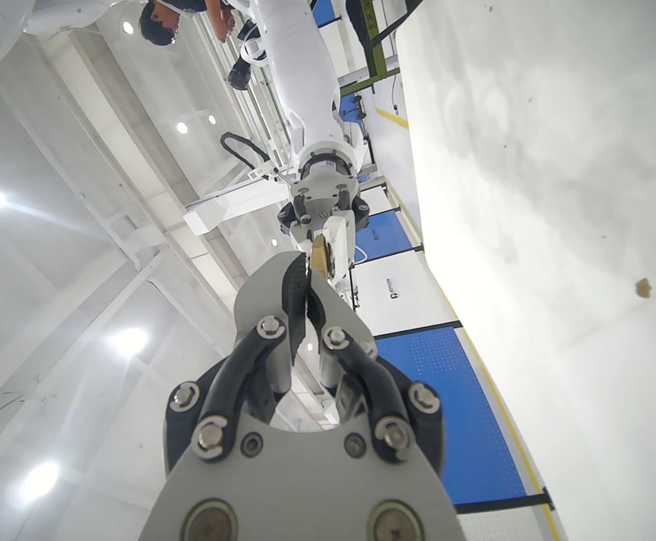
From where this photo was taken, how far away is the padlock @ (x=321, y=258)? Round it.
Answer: roughly 18cm
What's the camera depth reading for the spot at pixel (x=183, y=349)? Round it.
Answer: roughly 348cm
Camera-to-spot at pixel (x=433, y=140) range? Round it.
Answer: roughly 44cm
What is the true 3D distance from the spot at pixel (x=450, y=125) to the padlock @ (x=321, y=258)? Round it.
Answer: roughly 35cm
